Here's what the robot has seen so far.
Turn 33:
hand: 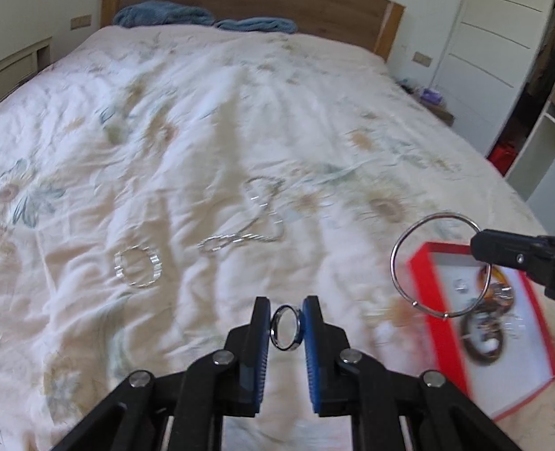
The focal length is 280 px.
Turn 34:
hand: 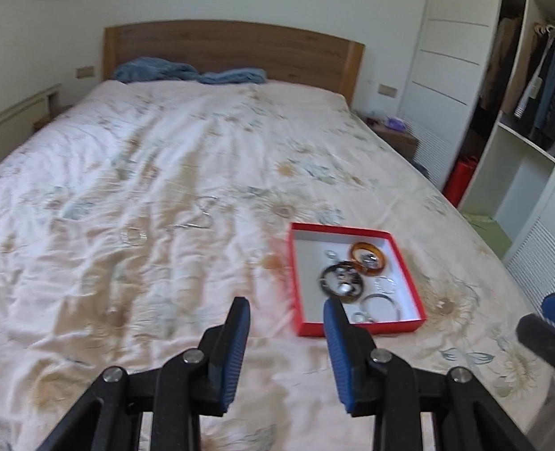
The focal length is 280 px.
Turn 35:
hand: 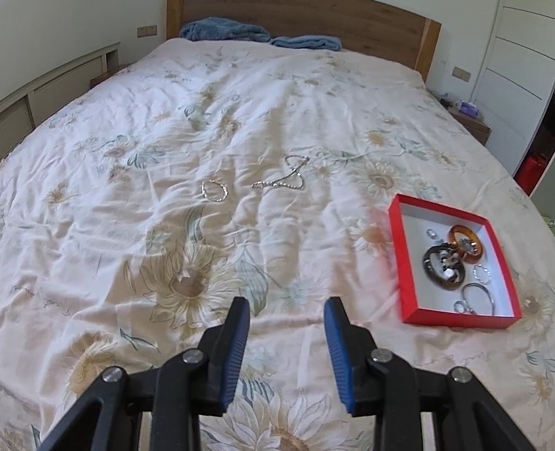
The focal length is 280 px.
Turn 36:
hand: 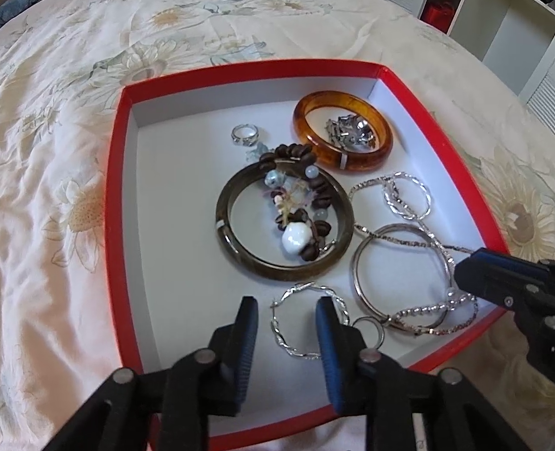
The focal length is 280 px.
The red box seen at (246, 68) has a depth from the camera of 16.8 cm.
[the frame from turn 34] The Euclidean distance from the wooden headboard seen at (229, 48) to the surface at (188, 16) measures 39.1 cm.
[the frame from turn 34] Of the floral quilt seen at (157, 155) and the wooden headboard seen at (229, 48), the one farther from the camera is the wooden headboard.
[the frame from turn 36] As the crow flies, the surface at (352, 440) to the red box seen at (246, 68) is 23.4 cm.
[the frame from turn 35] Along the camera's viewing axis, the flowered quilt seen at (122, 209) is 35.7 cm out.
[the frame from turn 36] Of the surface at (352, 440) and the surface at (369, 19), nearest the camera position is the surface at (352, 440).
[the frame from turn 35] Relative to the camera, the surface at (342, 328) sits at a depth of 9.2 cm.
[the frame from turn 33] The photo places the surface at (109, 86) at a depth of 50.2 cm.
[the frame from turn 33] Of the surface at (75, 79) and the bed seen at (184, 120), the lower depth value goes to the bed seen at (184, 120).
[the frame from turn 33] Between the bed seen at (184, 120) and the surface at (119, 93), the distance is 19.7 cm.
